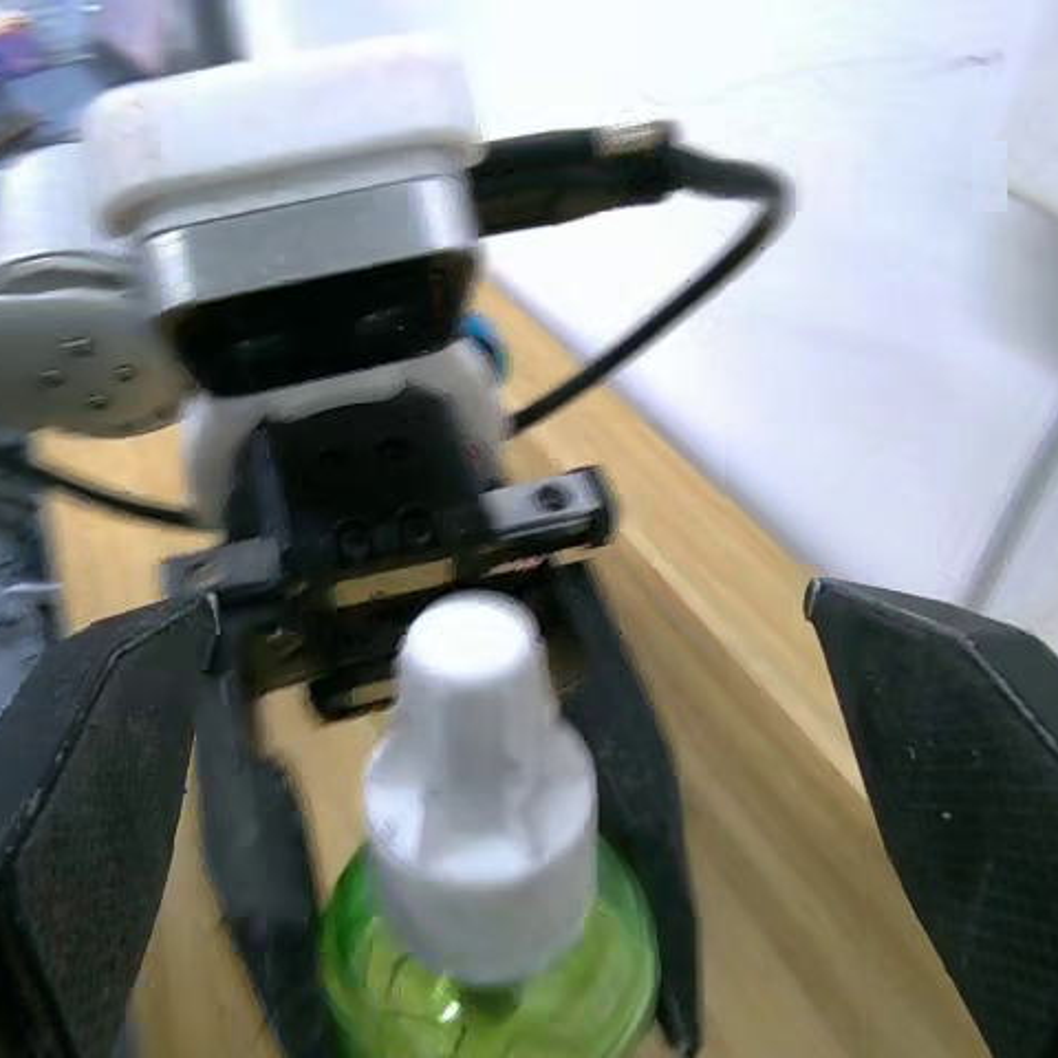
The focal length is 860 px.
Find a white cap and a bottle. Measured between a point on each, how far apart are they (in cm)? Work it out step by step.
White cap: pixel (479, 781), depth ≈ 8.3 cm
Bottle: pixel (483, 926), depth ≈ 8.5 cm
Offset in the image plane ≈ 1.5 cm
Depth offset = 8.5 − 8.3 = 0.2 cm
Total distance = √(offset in the image plane² + depth offset²) = √(1.5² + 0.2²) = 1.5 cm
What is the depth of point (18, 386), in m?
0.198
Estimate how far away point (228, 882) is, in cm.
11.3
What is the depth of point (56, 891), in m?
0.062
